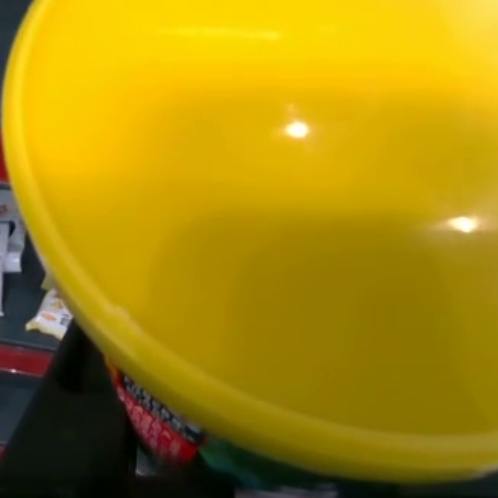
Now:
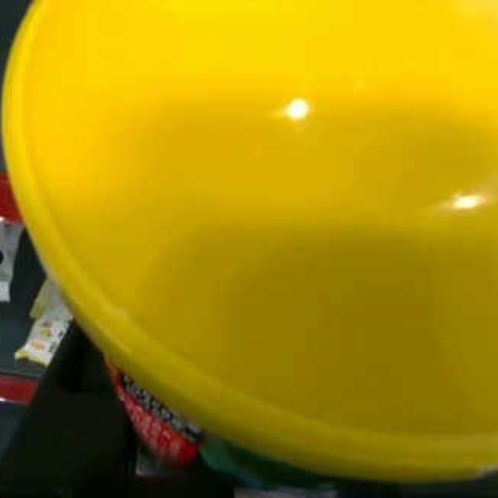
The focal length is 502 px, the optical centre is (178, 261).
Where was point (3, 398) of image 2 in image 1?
[15, 369]
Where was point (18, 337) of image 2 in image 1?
[30, 308]
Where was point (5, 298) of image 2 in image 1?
[16, 269]
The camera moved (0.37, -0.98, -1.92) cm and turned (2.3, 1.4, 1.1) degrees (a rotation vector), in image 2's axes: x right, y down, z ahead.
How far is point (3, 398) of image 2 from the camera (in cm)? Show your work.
Same point in image 1: (15, 369)
Lens distortion: small
Without the rotation = (15, 369) rotated by (-2.3, -1.4, -1.1) degrees = (2, 395)
Disparity in y = 395 − 398 = -3 px, too small to triangulate
Depth ≈ 73.9 cm
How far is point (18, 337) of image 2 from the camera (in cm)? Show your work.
Same point in image 1: (30, 308)
Lens distortion: small
Without the rotation = (30, 308) rotated by (-2.3, -1.4, -1.1) degrees = (17, 332)
Disparity in y = 332 − 337 = -5 px, too small to triangulate
Depth ≈ 76.1 cm
